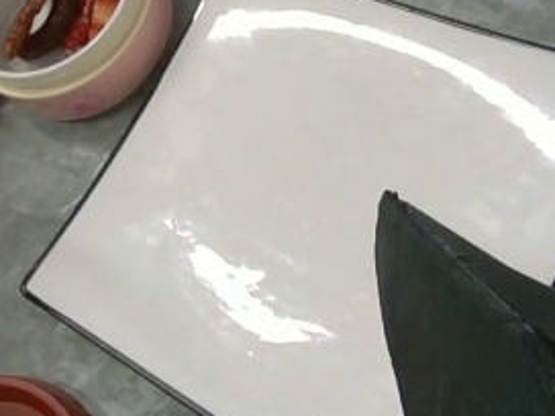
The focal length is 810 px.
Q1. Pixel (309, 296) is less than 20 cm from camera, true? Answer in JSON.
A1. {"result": false}

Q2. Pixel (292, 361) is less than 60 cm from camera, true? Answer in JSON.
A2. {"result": true}

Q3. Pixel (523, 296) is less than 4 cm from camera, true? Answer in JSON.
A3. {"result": false}

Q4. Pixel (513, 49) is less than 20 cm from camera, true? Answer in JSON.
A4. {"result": false}

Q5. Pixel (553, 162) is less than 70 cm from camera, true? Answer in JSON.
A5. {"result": true}

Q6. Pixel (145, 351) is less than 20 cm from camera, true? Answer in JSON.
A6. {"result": false}

